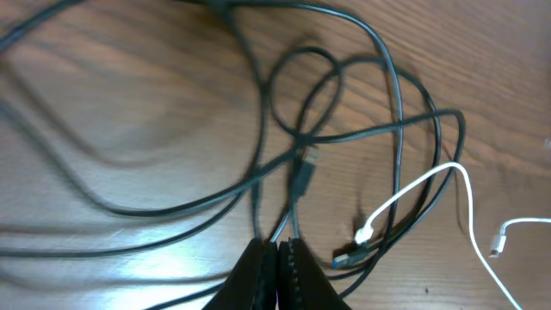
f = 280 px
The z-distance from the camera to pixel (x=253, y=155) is 21.1 cm.
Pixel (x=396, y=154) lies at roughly 26.0 cm from the camera.
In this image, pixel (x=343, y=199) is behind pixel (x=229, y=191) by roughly 3.9 cm.
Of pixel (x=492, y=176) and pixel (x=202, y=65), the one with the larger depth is pixel (x=492, y=176).
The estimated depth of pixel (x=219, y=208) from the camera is 20.8 cm.
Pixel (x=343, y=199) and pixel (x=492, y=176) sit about 20.2 cm from each other.
